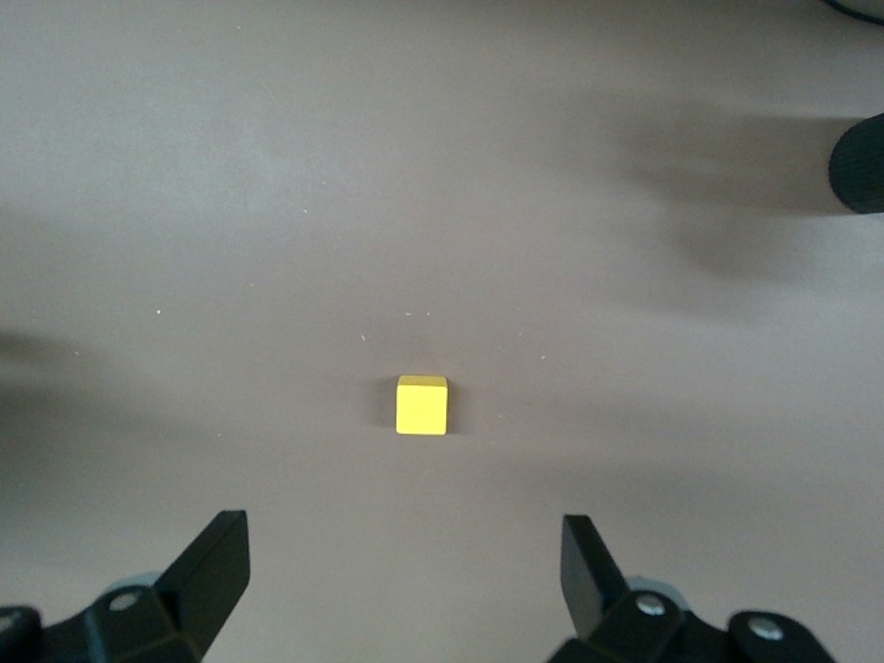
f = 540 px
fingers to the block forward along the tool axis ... 14.3 inches
